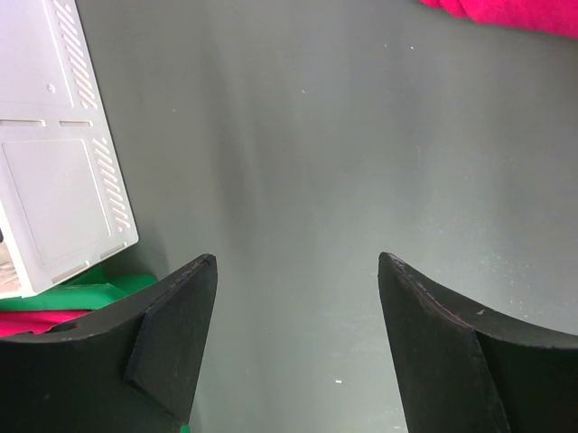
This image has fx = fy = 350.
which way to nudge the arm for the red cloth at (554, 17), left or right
right
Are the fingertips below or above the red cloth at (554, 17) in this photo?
below
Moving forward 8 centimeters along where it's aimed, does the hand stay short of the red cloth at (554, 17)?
yep
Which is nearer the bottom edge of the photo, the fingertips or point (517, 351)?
point (517, 351)
